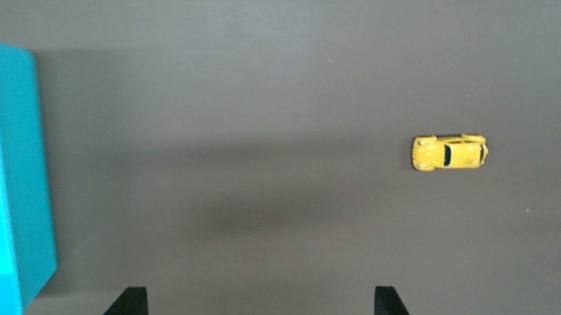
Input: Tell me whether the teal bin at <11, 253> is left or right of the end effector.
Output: left
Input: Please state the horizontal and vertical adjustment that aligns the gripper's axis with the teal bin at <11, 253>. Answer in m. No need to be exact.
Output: 0.29 to the left, 0.07 down
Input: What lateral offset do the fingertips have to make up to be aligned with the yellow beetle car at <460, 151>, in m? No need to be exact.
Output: 0.24 to the right
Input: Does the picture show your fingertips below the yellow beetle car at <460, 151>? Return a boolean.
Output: true
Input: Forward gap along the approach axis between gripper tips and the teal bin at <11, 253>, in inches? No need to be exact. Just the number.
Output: 10
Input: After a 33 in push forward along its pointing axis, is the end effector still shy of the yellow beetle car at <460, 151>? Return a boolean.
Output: false
